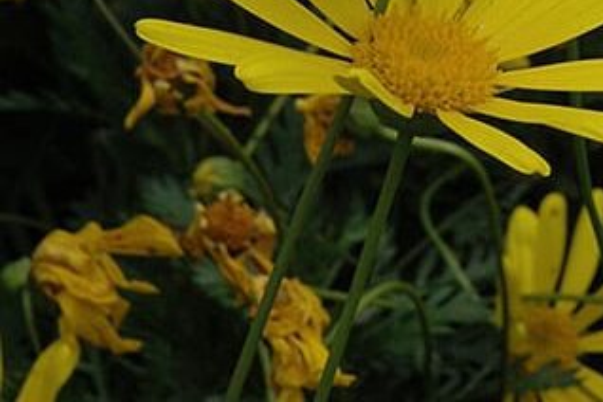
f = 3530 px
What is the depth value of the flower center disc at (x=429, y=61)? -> The camera is separated from the flower center disc at (x=429, y=61) by 13.8 inches.
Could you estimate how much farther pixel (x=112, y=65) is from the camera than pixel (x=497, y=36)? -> Along the optical axis, pixel (x=112, y=65) is offset behind pixel (x=497, y=36) by 7.1 inches.
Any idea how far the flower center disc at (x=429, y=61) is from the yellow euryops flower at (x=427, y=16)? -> From the flower center disc at (x=429, y=61) to the yellow euryops flower at (x=427, y=16) it is 0.5 inches.
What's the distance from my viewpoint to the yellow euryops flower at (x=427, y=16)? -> The photo places the yellow euryops flower at (x=427, y=16) at a depth of 14.3 inches.
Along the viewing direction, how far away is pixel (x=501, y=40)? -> Pixel (x=501, y=40) lies at roughly 14.1 inches from the camera.
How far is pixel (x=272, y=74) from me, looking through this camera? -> The range from the camera to pixel (x=272, y=74) is 12.9 inches.
